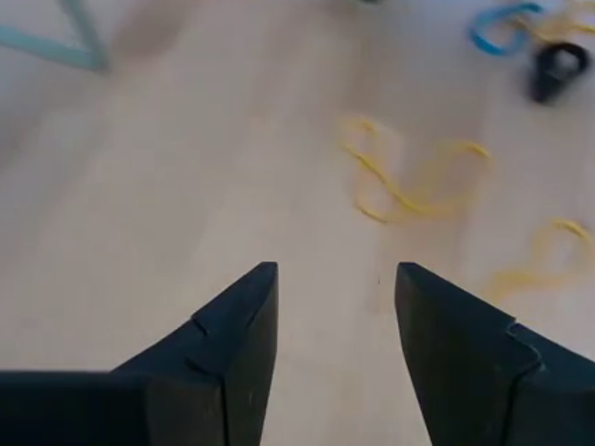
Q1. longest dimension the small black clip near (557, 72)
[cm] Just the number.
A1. 4.7

